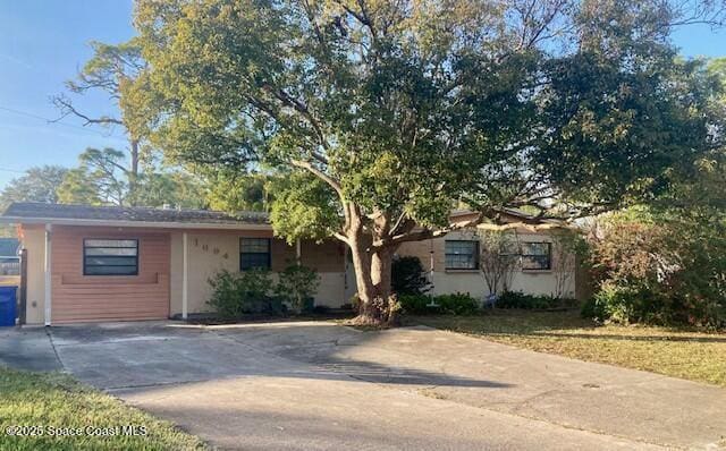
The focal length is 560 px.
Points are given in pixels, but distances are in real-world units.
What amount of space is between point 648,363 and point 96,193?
30567 mm

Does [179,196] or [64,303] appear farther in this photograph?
[179,196]

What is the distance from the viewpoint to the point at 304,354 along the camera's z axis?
33.8ft

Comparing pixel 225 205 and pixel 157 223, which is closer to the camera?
pixel 157 223

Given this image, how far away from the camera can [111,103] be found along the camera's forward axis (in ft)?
95.0

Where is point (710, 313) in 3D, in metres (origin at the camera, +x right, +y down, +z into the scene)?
(8.71, 2.20, 14.08)

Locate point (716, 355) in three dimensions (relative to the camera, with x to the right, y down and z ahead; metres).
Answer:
(6.78, 2.49, 10.78)

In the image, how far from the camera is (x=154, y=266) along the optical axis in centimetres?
1520

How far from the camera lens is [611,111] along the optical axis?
32.2ft

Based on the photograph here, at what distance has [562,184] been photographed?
1142 cm

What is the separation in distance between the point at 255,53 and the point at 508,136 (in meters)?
4.93

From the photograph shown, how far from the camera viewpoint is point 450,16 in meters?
10.4

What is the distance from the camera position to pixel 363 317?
1370cm

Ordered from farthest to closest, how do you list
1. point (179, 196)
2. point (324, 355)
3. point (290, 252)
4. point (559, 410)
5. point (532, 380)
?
point (179, 196) > point (290, 252) > point (324, 355) > point (532, 380) > point (559, 410)

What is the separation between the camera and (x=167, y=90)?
11070mm

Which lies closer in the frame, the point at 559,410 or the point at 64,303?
the point at 559,410

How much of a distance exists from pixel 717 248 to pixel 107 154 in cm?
3049

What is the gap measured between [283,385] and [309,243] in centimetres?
1020

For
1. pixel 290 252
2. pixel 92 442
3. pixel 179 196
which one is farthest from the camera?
pixel 179 196

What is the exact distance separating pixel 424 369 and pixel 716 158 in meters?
6.86

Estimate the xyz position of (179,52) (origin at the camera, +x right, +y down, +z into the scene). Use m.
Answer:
(-3.37, -3.18, 10.34)

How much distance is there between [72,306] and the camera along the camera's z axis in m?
13.9

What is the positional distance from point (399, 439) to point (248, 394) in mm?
2315
